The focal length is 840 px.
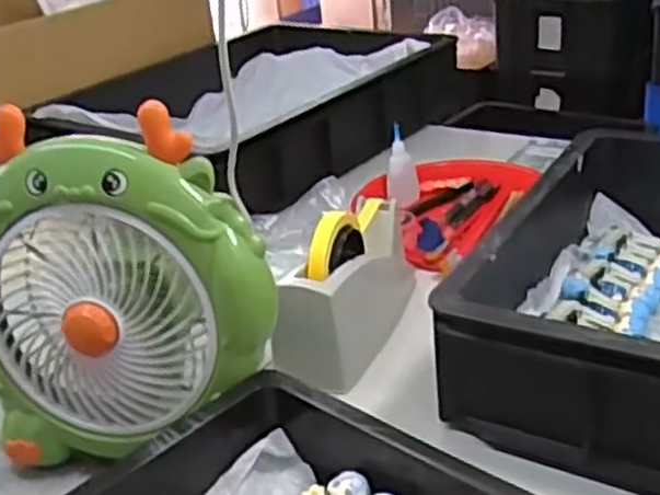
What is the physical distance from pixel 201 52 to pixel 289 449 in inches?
41.15

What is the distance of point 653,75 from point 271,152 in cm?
156.6

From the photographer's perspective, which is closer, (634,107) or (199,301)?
(199,301)

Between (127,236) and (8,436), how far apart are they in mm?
214

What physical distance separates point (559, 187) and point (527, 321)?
9.14 inches

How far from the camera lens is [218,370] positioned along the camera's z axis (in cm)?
58.7

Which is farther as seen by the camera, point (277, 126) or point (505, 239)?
point (277, 126)

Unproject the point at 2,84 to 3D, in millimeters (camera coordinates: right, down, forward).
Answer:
(-459, -228, 1159)

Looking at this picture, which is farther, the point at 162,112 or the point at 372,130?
the point at 372,130

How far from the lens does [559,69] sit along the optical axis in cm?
246.3

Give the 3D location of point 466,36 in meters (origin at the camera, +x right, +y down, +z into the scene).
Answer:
(0.439, -0.676, 2.695)

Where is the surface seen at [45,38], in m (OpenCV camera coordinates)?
(-0.417, -0.306, 1.214)

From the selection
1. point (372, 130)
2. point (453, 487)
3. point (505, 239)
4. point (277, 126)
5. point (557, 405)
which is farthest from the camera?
point (372, 130)

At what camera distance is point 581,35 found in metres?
2.36

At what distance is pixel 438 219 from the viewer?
0.97 metres

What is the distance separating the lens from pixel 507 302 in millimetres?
731

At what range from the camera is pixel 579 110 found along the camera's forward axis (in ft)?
8.20

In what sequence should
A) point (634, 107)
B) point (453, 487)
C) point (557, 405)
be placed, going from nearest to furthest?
point (453, 487), point (557, 405), point (634, 107)

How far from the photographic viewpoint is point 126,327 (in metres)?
0.59

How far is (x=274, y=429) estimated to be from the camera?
593mm

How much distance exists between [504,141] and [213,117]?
492 millimetres

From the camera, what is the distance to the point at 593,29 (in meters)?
2.35

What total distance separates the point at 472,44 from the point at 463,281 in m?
2.19
